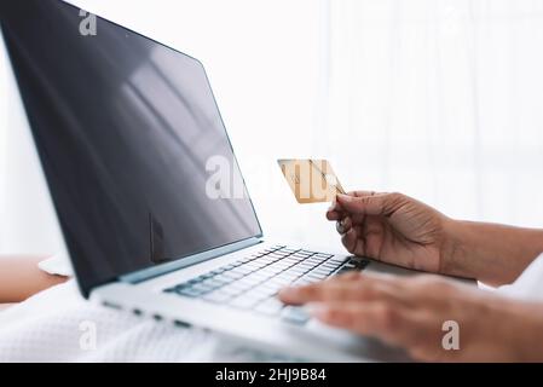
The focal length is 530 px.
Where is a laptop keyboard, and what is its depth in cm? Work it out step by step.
Pixel: (266, 279)
Opposite edges: (167, 292), (365, 263)
Size in pixels = √((365 − 167)² + (292 − 263)²) = 200 px
Real size ≈ 19.4 cm
Depth = focal length × real size / size in pixels = 530 × 19.4 / 200 = 51.4 cm
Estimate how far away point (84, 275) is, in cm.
44.0
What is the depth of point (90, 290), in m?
0.439
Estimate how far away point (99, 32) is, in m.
0.568
